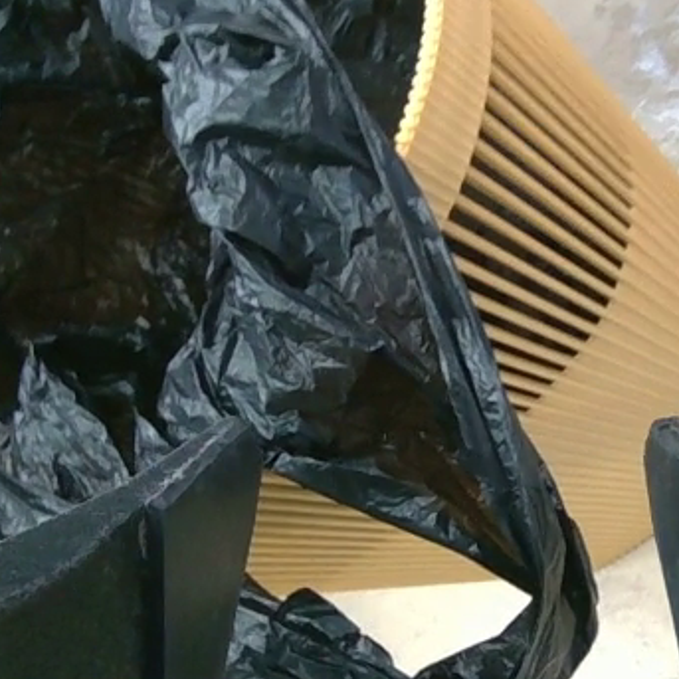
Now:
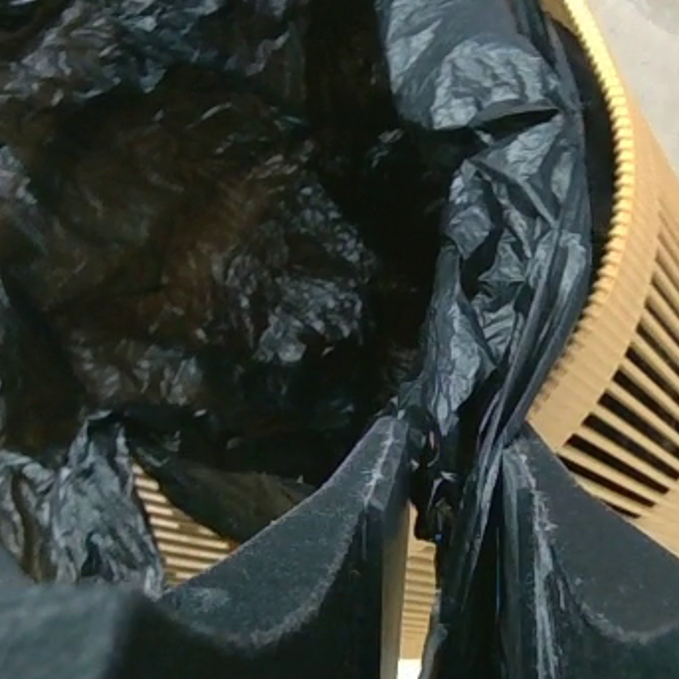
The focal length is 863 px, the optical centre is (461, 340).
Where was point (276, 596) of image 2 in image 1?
on the gripper
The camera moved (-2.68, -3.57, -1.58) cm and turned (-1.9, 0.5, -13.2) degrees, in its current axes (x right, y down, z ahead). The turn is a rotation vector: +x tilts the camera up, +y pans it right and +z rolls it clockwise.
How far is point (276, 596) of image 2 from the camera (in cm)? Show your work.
Match in image 1: it moves with the camera, so can't triangulate
Depth by eye ≈ 7.3 cm
